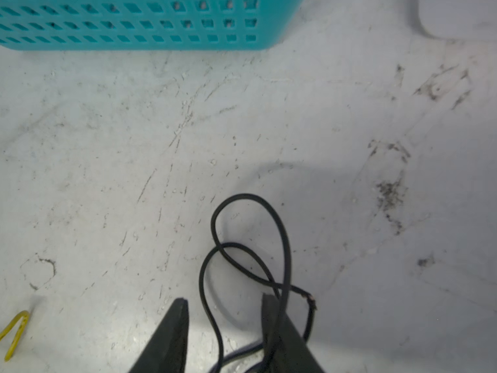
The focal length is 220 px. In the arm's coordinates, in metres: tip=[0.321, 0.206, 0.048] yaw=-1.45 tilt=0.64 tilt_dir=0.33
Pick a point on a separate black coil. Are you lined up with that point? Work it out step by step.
Separate black coil: at (286, 254)
Spot straight below the gripper: (229, 286)
Gap right in the picture ≈ 0.032 m
Gap up in the picture ≈ 0.017 m
Picture right, in the arm's axes = (cos(yaw), sin(yaw)) = (cos(-1.45), sin(-1.45)) = (0.121, -0.993)
Picture up, in the arm's axes = (-sin(yaw), cos(yaw)) = (0.993, 0.121)
Move = gap right * picture right + gap up * picture up = 0.032 * (0.121, -0.993) + 0.017 * (0.993, 0.121) = (0.021, -0.030) m
Goal = tip + move = (0.321, 0.206) + (0.021, -0.030) = (0.342, 0.176) m
Distance to move = sqrt(0.021^2 + (-0.030)^2) = 0.037 m
Lined up (within 0.02 m)? 0.037 >= 0.02, so no
